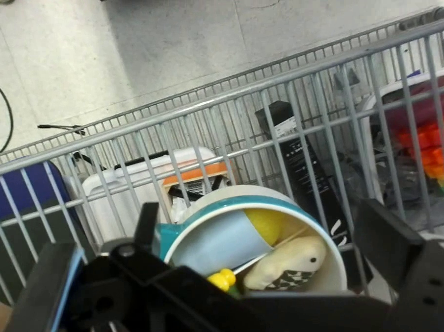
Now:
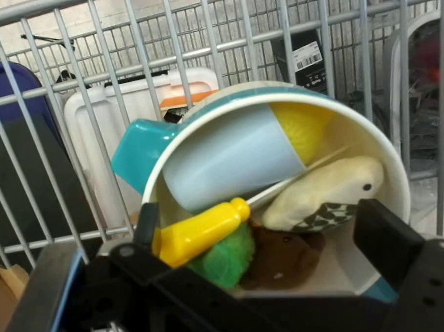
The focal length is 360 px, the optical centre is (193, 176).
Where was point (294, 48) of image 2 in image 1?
[275, 123]
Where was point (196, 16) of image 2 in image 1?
[190, 102]
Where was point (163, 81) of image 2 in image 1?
[165, 161]
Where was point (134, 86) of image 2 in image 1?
[140, 167]
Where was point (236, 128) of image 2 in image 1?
[220, 223]
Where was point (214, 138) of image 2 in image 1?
[206, 231]
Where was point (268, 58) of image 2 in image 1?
[256, 129]
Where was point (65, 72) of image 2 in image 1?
[77, 154]
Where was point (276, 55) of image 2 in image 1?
[262, 128]
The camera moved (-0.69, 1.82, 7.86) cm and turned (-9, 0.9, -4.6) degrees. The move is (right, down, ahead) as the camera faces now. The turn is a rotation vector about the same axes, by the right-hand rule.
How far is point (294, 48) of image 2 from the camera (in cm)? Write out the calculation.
In image 1: (275, 123)
Lens distortion: small
Corrected for the turn = (275, 123) rotated by (9, -0.9, 4.6) degrees = (278, 71)
Disparity in y = 71 - 48 = 23 px
Pixels from centre = 71 - 176 = -105 px
Depth = (focal length × move down - pixels from centre × move ahead) / disparity = (360 × 1.82 - (-105) × 7.86) / 23 = (655.2 - (-825.3)) / 23 = 1480.5 / 23 = 64.4 cm
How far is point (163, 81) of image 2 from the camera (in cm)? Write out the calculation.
In image 1: (165, 161)
Lens distortion: small
Corrected for the turn = (165, 161) rotated by (9, -0.9, 4.6) degrees = (162, 101)
Disparity in y = 101 - 81 = 20 px
Pixels from centre = 101 - 176 = -75 px
Depth = (focal length × move down - pixels from centre × move ahead) / disparity = (360 × 1.82 - (-75) × 7.86) / 20 = (655.2 - (-589.5)) / 20 = 1244.7 / 20 = 62.2 cm
